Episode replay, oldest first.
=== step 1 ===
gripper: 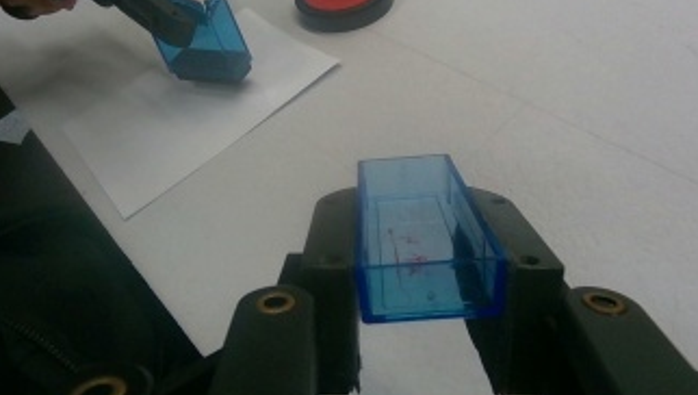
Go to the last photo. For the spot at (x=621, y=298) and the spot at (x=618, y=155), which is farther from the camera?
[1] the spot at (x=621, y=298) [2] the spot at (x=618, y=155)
2
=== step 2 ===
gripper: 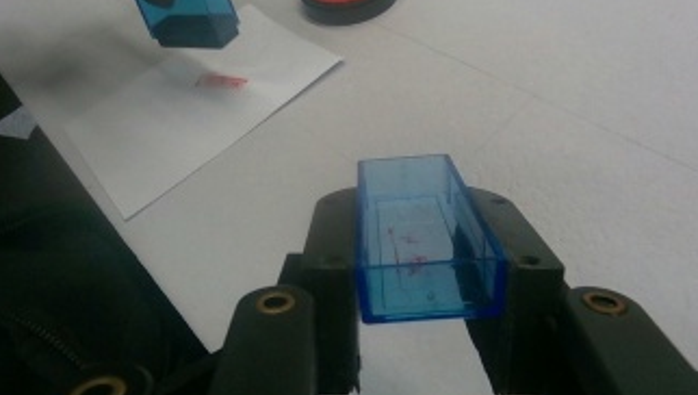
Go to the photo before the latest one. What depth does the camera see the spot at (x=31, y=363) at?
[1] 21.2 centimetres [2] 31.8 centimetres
1
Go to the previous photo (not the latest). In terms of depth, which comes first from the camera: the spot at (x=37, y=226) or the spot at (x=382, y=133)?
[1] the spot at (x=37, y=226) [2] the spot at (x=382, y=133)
2
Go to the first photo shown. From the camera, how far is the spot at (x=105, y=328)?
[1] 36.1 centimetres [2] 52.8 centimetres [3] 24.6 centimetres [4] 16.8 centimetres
3
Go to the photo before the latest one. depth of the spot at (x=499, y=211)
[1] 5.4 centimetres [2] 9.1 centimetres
2
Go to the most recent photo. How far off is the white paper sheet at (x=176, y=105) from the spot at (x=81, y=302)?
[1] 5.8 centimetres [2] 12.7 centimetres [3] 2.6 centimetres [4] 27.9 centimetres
2
